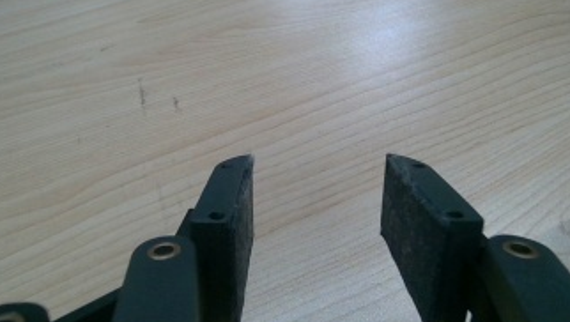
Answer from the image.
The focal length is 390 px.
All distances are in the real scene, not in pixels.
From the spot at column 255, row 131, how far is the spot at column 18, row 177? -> about 14.1 cm
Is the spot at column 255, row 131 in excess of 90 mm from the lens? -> yes
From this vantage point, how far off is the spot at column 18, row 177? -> about 22.1 cm
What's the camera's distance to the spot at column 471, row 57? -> about 25.2 cm
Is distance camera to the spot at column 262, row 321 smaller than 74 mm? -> no
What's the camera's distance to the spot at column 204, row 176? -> about 20.9 cm
